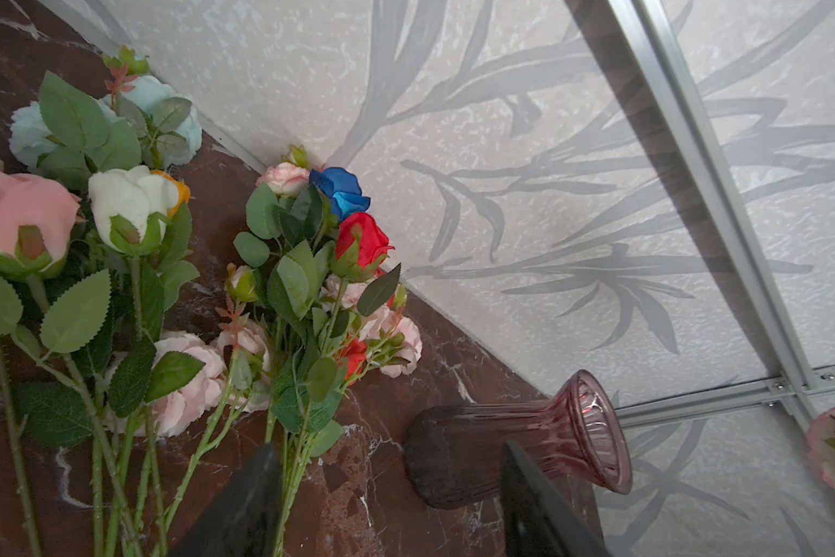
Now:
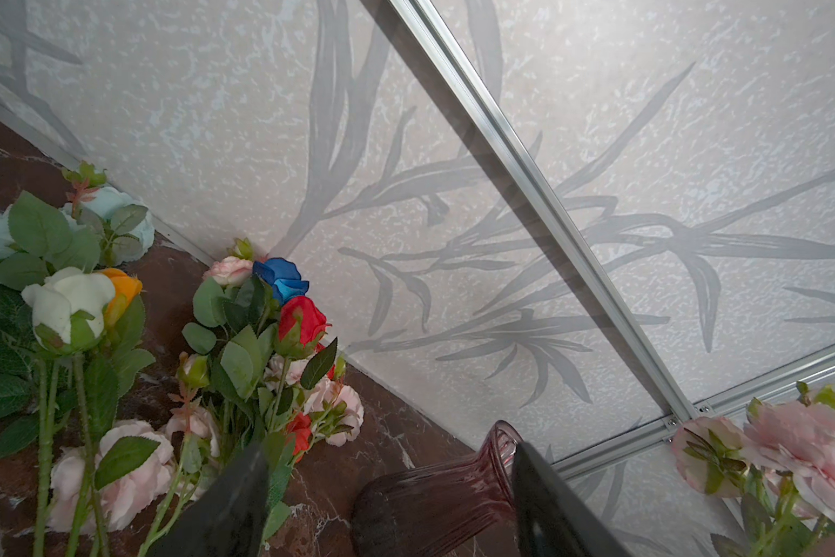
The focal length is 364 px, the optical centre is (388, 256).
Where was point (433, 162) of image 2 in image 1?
[529, 49]
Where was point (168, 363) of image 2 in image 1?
[222, 274]
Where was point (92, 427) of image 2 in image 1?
[144, 333]
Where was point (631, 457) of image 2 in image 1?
[715, 415]
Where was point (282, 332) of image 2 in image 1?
[339, 251]
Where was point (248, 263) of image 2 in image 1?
[304, 171]
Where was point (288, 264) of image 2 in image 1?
[348, 175]
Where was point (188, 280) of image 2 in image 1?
[240, 188]
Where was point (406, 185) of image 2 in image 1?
[490, 81]
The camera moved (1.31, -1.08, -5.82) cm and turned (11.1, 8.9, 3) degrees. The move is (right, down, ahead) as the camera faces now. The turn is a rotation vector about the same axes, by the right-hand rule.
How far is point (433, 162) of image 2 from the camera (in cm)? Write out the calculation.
Same point in image 1: (529, 49)
Lens distortion: small, but non-square pixels can throw off triangulation
Depth by eye: about 46.8 cm
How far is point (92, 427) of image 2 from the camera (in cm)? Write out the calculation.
Same point in image 1: (144, 333)
Lens distortion: small, but non-square pixels can throw off triangulation
Depth by eye: about 26.6 cm
